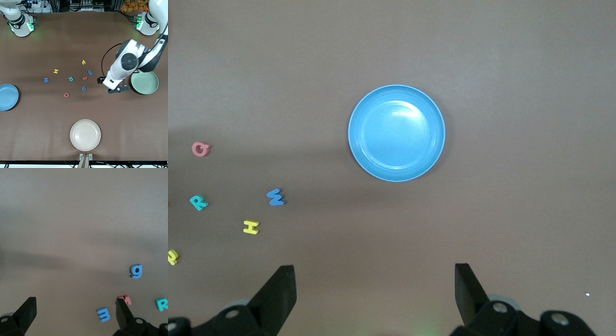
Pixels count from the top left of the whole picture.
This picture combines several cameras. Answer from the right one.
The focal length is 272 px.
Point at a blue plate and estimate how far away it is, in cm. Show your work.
Location: (396, 133)
Endpoints: (347, 133), (445, 133)
Size in the image = 445 − 347 = 98 px
Real size ≈ 20.0 cm
Distance = focal length × real size ÷ size in the image = 272 × 20.0 ÷ 98 = 55.5 cm
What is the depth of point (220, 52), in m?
0.56
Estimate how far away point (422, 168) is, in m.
0.57
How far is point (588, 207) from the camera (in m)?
0.59
